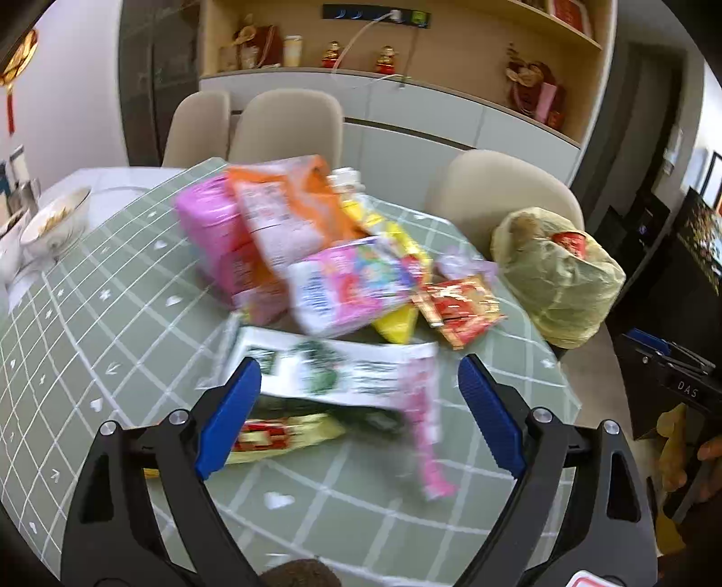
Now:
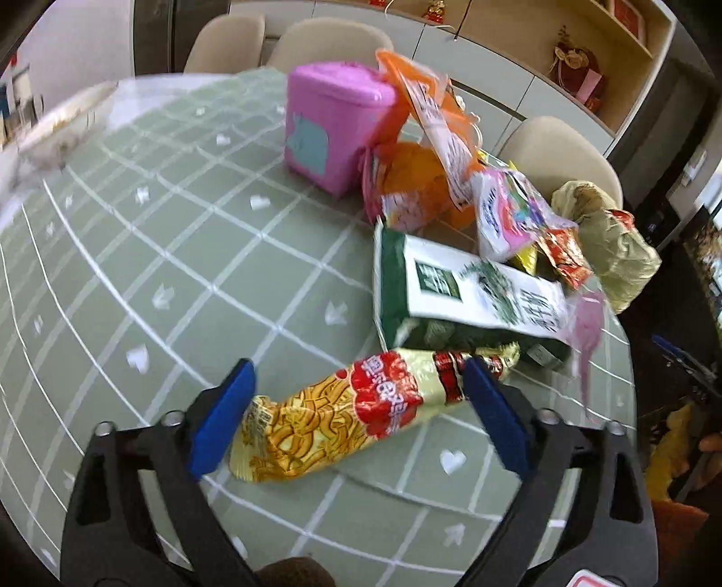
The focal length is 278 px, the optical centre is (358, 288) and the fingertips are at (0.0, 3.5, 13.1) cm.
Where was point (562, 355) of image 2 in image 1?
[402, 420]
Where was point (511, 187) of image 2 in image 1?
[369, 256]
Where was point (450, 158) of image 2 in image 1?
[276, 254]
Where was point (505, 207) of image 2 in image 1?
[345, 282]
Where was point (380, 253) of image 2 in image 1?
[230, 340]
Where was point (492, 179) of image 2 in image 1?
[313, 263]
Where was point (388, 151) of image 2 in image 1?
[248, 251]
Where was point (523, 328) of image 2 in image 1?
[336, 398]
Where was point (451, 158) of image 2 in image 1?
[279, 254]
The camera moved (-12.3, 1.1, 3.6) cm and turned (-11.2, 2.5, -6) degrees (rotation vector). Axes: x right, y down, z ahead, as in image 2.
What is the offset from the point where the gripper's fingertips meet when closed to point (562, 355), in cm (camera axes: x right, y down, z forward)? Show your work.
In image 1: (402, 420)
Lens distortion: too large to triangulate
Depth by eye ≈ 14.5 cm
Right of the camera ≈ 13.7 cm
Down from the camera ≈ 4.5 cm
From the fingertips = (right, down, depth) - fingertips = (13.7, 4.5, 14.5) - (0.0, 3.5, 13.1) = (13.7, 1.0, 1.4) cm
Between the fingers? no
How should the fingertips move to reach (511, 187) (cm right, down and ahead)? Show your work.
In image 1: (369, 256)
Lens distortion: too large to triangulate
Depth by eye ≈ 19.4 cm
Right of the camera ≈ 12.7 cm
Down from the camera ≈ -8.4 cm
From the fingertips = (right, down, depth) - fingertips = (12.7, -8.4, 19.4) - (0.0, 3.5, 13.1) = (12.7, -11.9, 6.3) cm
Between the fingers? no
